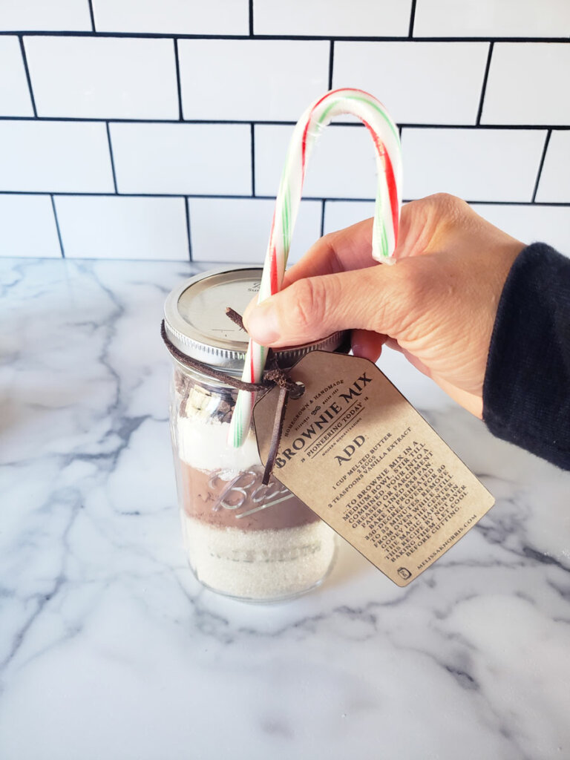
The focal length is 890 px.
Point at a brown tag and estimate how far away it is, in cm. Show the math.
Position in the image: (369, 465)
Endpoints: (292, 369), (449, 545)
Apparent size = sqrt((449 - 292)**2 + (545 - 369)**2) = 236 px
True size ~ 10.7 cm
Depth = focal length * true size / apparent size = 890 * 10.7 / 236 = 40.4 cm
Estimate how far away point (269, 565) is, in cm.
45.3
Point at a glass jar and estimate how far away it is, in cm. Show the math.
Position in the image: (224, 474)
Endpoints: (197, 276), (263, 600)
Apparent size = sqrt((263 - 197)**2 + (600 - 276)**2) = 331 px
True size ~ 16.3 cm
Depth = focal length * true size / apparent size = 890 * 16.3 / 331 = 43.8 cm
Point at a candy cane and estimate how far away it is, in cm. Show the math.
Position in the image: (292, 208)
Endpoints: (228, 439), (371, 95)
Apparent size = sqrt((371 - 228)**2 + (439 - 95)**2) = 373 px
True size ~ 14.9 cm
Depth = focal length * true size / apparent size = 890 * 14.9 / 373 = 35.6 cm
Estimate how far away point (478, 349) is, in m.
0.413
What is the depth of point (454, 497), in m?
0.417
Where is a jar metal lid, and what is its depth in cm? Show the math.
Position in the image: (213, 321)
Endpoints: (165, 302), (339, 347)
Apparent size = sqrt((339 - 165)**2 + (347 - 302)**2) = 180 px
True size ~ 8.3 cm
Depth = focal length * true size / apparent size = 890 * 8.3 / 180 = 41.0 cm
